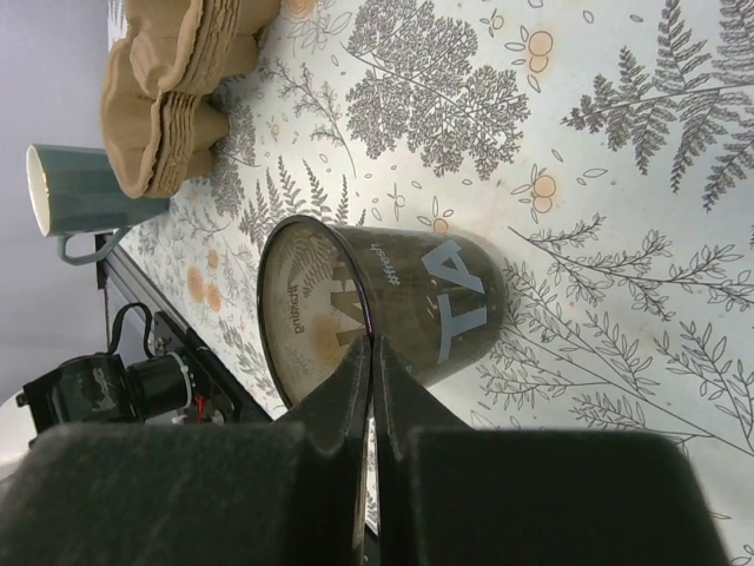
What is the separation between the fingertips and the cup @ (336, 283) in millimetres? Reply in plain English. I estimate 67 millimeters.
